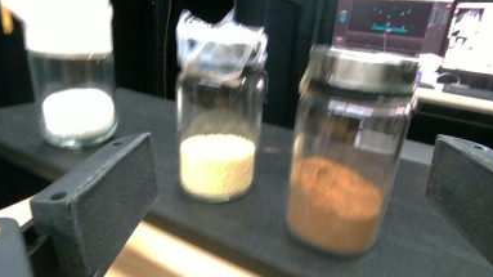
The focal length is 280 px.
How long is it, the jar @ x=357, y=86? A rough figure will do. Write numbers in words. One hundred five millimetres
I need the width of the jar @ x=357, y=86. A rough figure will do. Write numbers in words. Fifty-two millimetres
